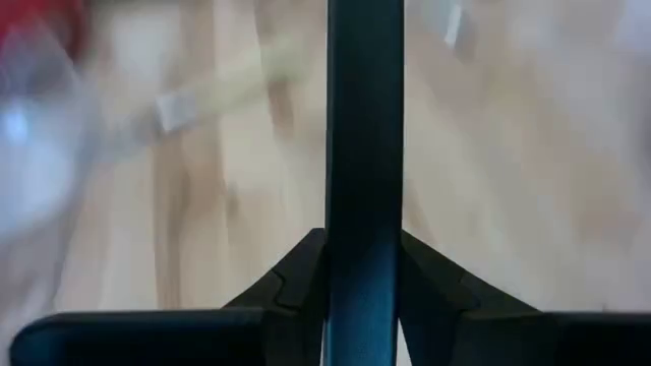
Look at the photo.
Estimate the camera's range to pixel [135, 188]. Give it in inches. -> 10
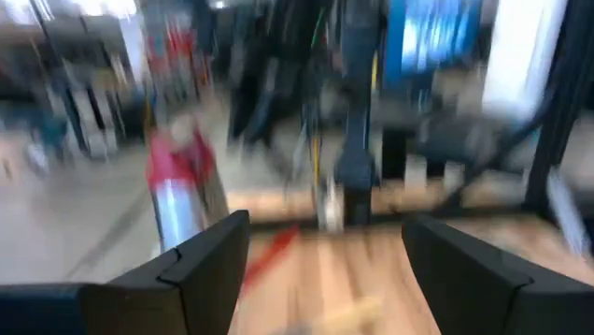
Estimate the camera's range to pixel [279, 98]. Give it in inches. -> 11
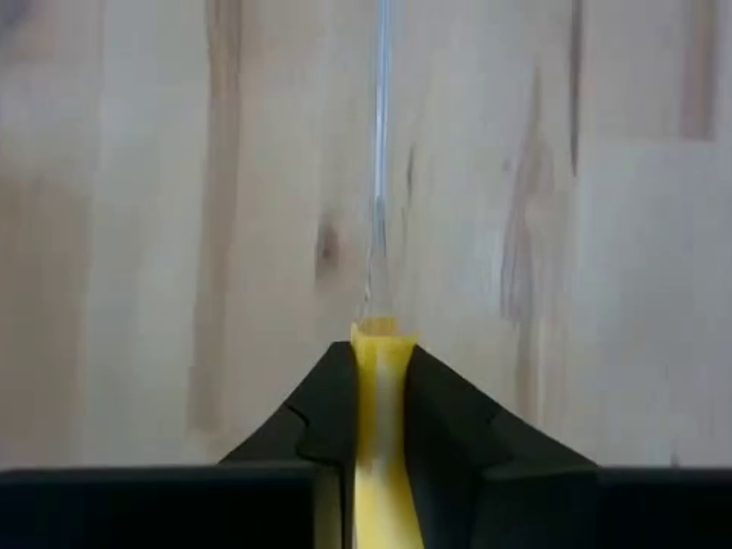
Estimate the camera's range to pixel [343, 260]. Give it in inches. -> 7
